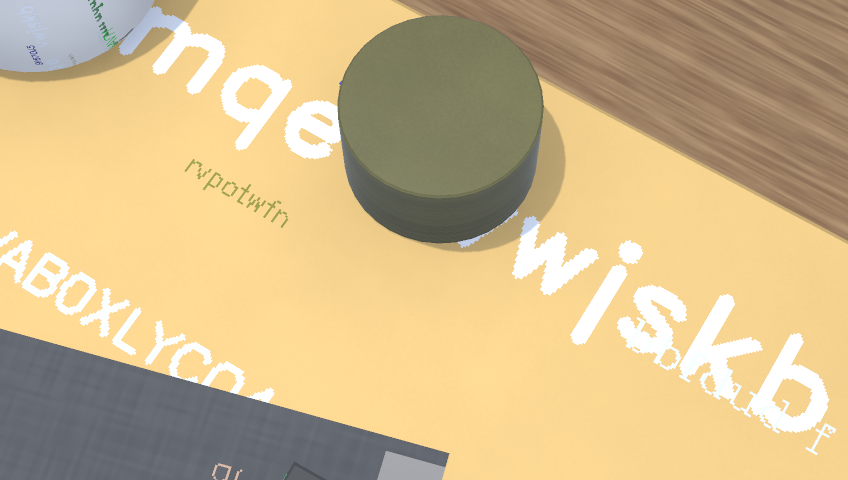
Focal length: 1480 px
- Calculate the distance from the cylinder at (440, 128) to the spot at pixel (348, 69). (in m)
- Approximately 0.032 m
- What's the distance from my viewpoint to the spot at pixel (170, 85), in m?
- Approximately 0.453 m
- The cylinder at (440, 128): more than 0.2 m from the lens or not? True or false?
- True
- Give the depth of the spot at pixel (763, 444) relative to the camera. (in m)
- Approximately 0.408 m
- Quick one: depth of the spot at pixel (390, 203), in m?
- Approximately 0.414 m
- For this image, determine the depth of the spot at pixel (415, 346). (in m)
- Approximately 0.420 m
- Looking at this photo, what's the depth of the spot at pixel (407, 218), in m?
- Approximately 0.419 m
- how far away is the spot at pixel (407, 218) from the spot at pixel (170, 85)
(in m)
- Approximately 0.091 m
